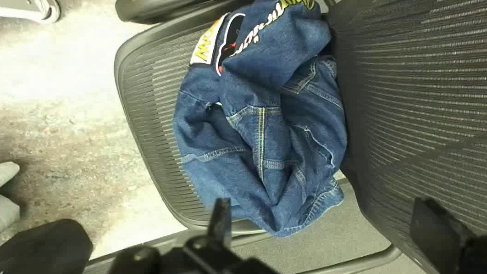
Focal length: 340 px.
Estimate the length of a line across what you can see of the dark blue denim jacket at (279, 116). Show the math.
True size: about 33.1 cm
Edge pixels: (175, 134), (341, 106)
Size in the image = sqrt((341 - 175)^2 + (134 - 106)^2) = 168 px
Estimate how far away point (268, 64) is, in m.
0.570
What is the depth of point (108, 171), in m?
1.296
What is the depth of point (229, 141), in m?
0.620
